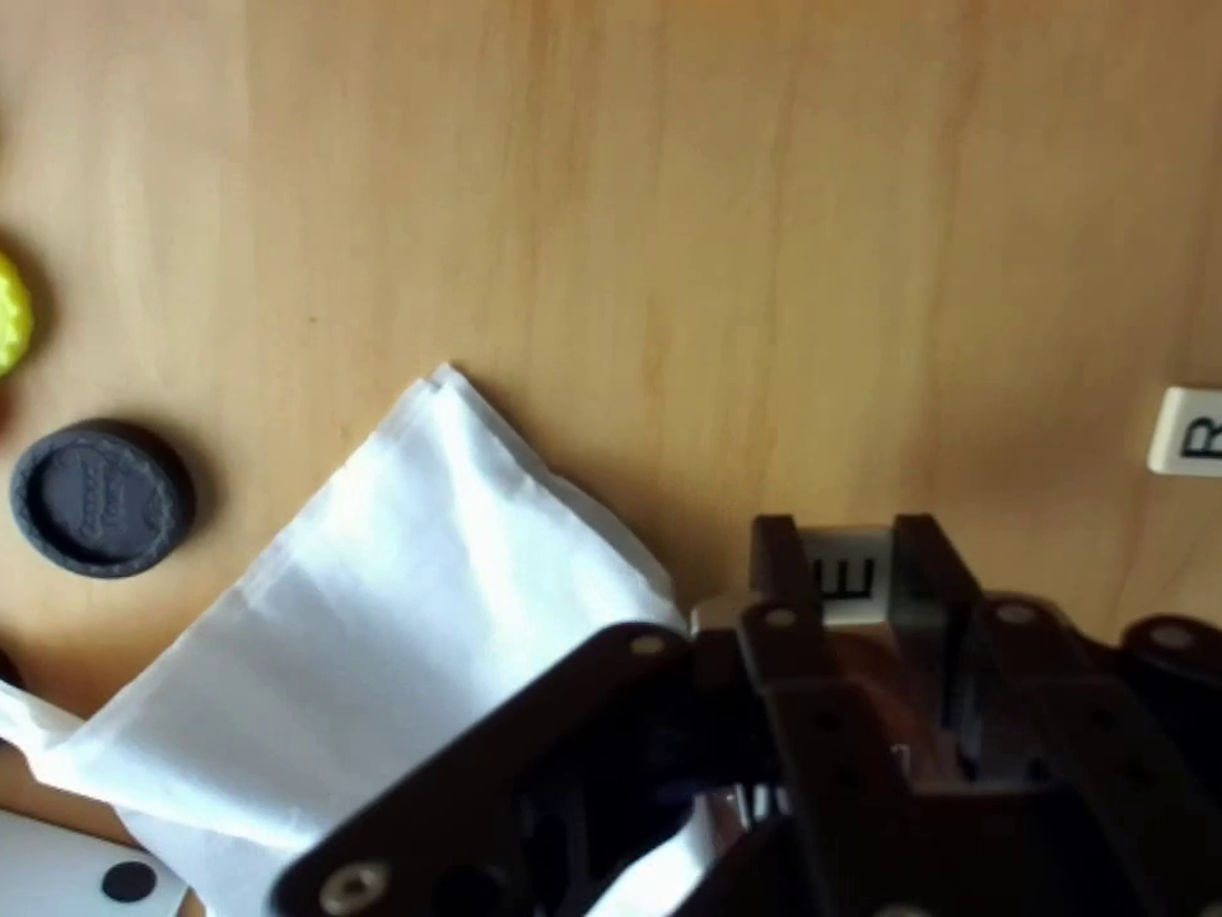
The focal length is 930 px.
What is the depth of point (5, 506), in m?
0.189
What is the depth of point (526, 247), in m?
0.178
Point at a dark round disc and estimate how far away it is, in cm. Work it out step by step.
Position in the image: (101, 492)
Edges: (45, 555), (161, 439)
Size in pixels = √((161 - 45)² + (555 - 439)²) = 164 px
True size ≈ 3.3 cm
Distance from the camera = focal length × true size / size in pixels = 930 × 3.3 / 164 = 18.7 cm
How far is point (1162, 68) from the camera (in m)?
0.174
